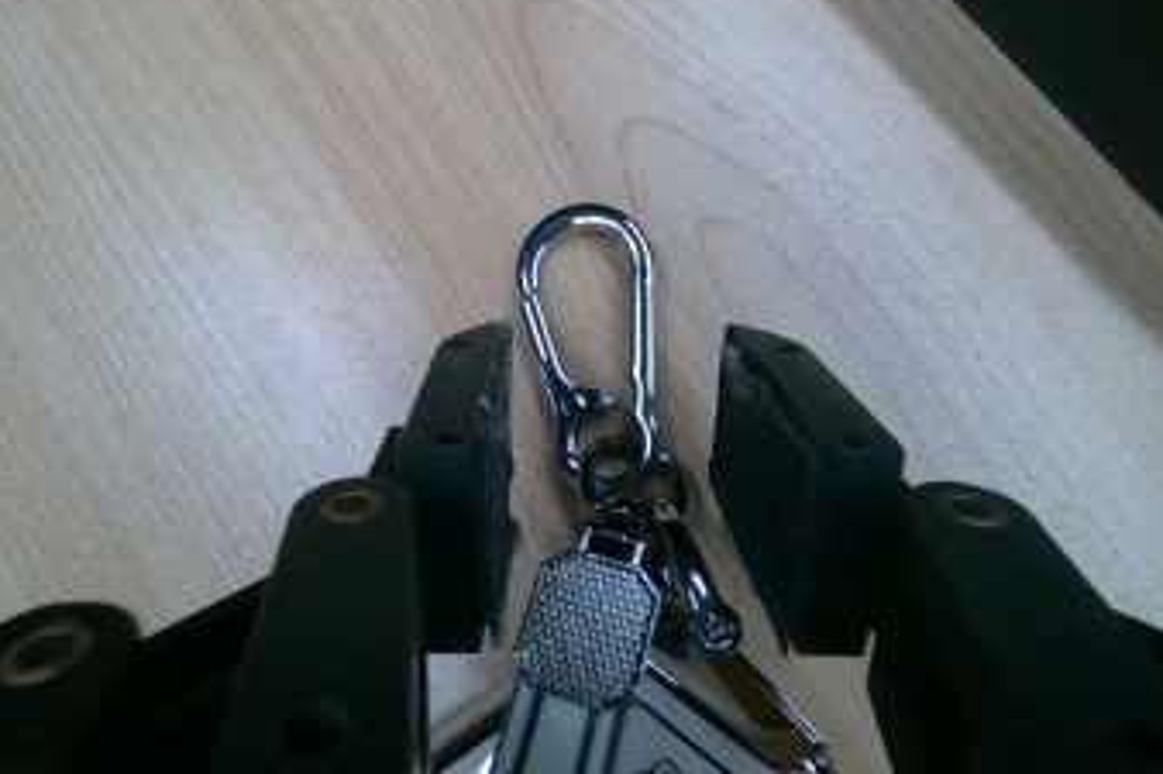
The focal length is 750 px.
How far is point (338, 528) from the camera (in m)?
0.066
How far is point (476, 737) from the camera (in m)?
0.112
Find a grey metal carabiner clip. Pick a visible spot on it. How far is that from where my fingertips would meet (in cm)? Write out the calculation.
Where the fingertips would meet: pixel (611, 404), depth ≈ 11.2 cm
Grey metal carabiner clip: pixel (583, 404), depth ≈ 11.7 cm
Forward = object depth - fingertip depth = 11.7 - 11.2 = 0.5 cm
Right of the fingertips ≈ -0.4 cm
Down from the fingertips ≈ 0.0 cm
Distance = √(forward² + right² + down²) = √(0.5² + (-0.4)² + 0.0²) = 0.6 cm
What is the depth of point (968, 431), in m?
0.113
